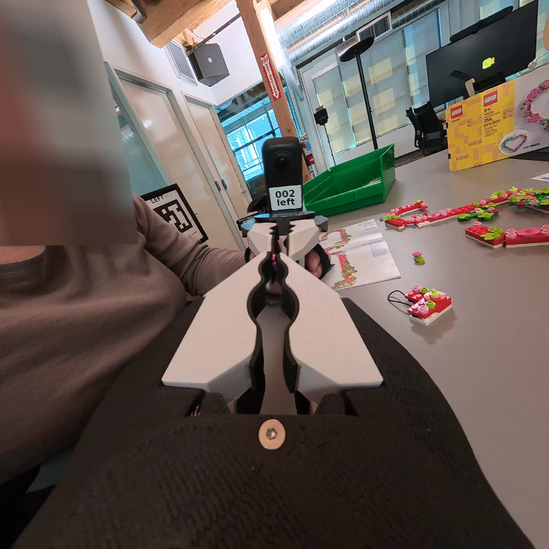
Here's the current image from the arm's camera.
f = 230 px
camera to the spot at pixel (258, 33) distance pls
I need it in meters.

roughly 2.54 m

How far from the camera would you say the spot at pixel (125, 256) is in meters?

roughly 0.34 m

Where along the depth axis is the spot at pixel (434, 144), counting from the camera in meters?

roughly 3.18 m

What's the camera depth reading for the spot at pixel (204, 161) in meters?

roughly 3.31 m

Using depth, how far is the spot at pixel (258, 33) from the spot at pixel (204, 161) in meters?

roughly 1.53 m

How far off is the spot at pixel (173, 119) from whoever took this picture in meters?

roughly 2.99 m

